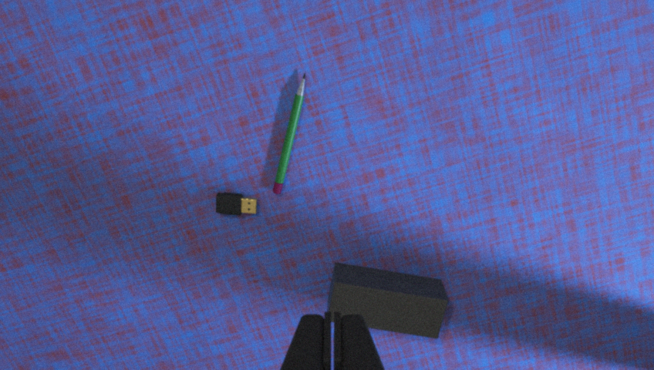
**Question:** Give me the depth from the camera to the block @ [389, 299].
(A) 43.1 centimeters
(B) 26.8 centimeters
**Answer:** A

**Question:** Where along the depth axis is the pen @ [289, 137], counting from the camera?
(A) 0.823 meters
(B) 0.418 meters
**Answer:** B

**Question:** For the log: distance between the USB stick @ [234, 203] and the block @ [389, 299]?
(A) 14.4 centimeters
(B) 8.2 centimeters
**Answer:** A

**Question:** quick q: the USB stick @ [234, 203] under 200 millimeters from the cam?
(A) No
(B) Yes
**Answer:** A

